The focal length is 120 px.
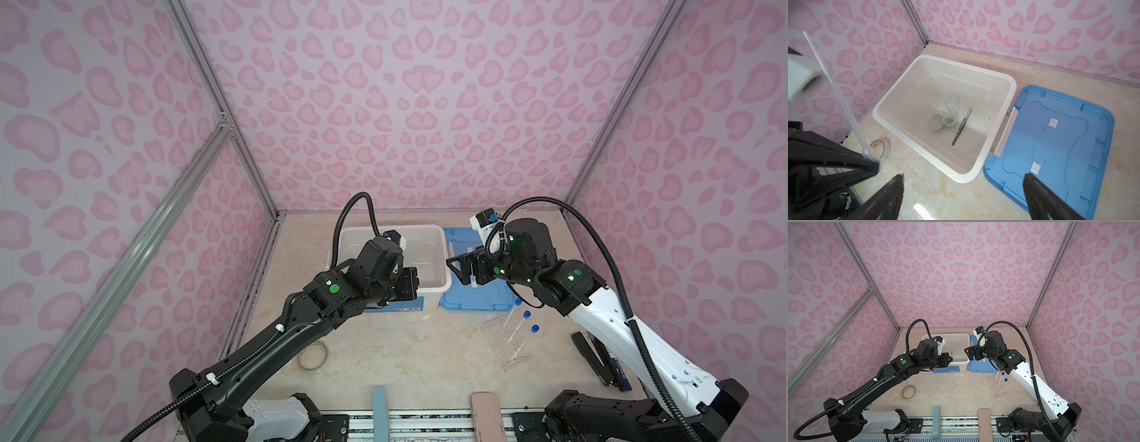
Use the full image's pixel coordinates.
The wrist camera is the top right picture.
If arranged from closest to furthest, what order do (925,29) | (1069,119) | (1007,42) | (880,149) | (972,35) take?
(1069,119), (880,149), (1007,42), (972,35), (925,29)

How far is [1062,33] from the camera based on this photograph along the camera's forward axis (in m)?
0.39

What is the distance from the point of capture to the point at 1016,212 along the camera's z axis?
0.30m

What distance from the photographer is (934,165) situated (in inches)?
9.18

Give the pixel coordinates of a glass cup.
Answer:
(951, 100)

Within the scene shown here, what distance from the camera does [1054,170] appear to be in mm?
319

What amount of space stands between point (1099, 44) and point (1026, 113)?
281mm

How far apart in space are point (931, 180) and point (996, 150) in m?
0.27

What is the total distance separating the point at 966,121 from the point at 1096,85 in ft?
1.43

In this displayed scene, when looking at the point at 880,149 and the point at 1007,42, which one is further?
the point at 1007,42

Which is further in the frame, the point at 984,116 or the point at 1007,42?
the point at 1007,42

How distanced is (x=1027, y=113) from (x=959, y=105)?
0.789 feet

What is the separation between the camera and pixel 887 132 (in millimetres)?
515

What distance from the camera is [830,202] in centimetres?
36.9

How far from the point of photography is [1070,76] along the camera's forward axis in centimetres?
43.0

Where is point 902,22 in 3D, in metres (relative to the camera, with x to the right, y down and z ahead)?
(-0.325, -0.442, 0.665)

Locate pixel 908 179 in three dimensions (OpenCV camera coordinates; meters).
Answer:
(-0.179, 0.213, 0.406)

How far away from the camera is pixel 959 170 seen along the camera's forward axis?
0.764ft
